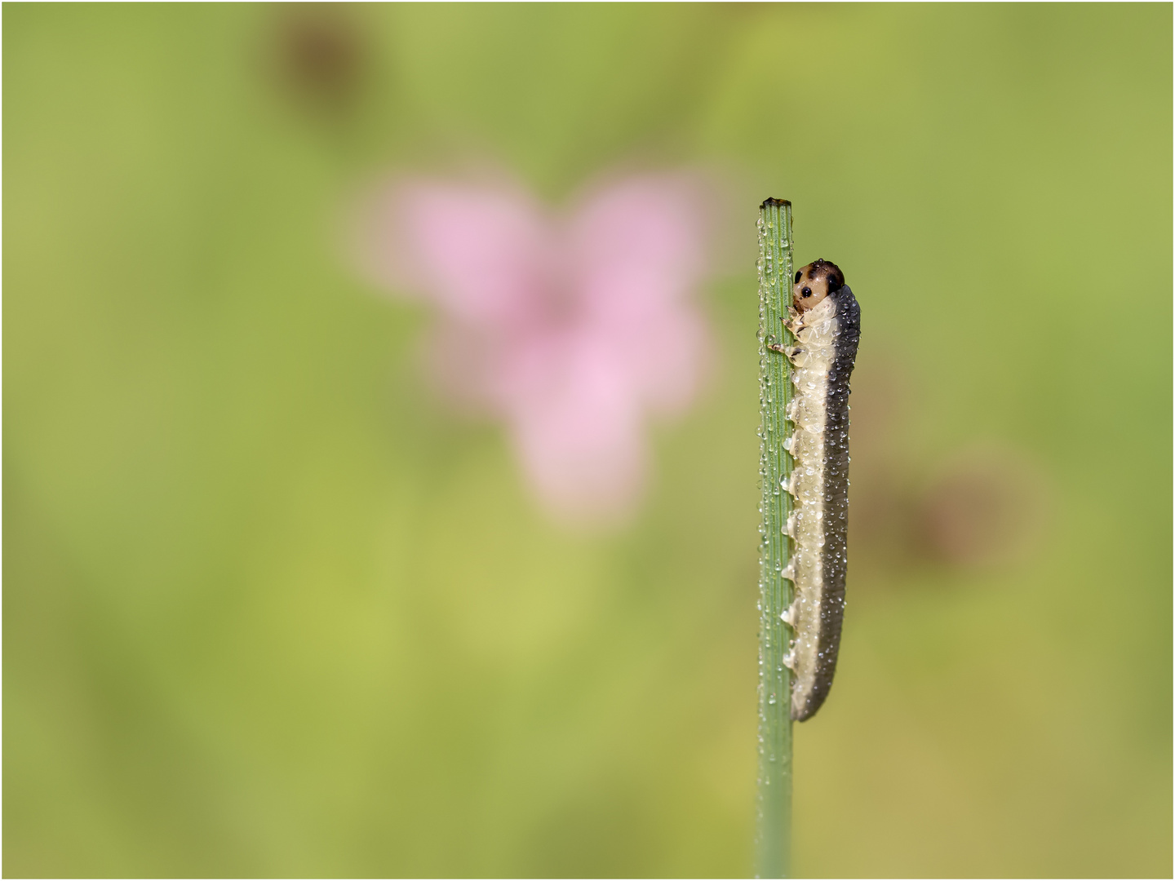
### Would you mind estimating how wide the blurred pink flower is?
2.0 cm or so.

